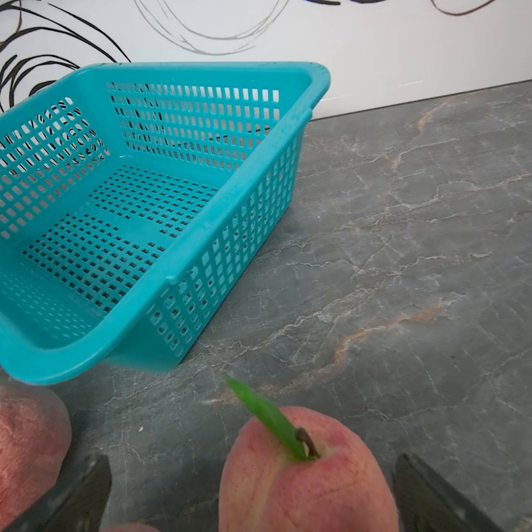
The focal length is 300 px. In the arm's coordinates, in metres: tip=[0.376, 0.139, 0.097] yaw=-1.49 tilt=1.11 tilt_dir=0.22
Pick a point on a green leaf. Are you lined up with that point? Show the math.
Green leaf: pixel (268, 415)
Spot straight below the gripper: (274, 447)
Gap right in the image ≈ 0.000 m
Gap up in the image ≈ 0.010 m
Image right, in the arm's axes = (cos(yaw), sin(yaw)) = (cos(-1.49), sin(-1.49)) = (0.081, -0.997)
Image up, in the arm's axes = (-sin(yaw), cos(yaw)) = (0.997, 0.081)
Move = gap right × image right + gap up × image up = 0.000 × (0.081, -0.997) + 0.010 × (0.997, 0.081) = (0.010, 0.001) m
New position = tip + move = (0.376, 0.139) + (0.010, 0.001) = (0.386, 0.140) m
Length of the move = √(0.010² + 0.001²) = 0.010 m
Lined up (within 0.02 m)? 0.010 < 0.02, so yes
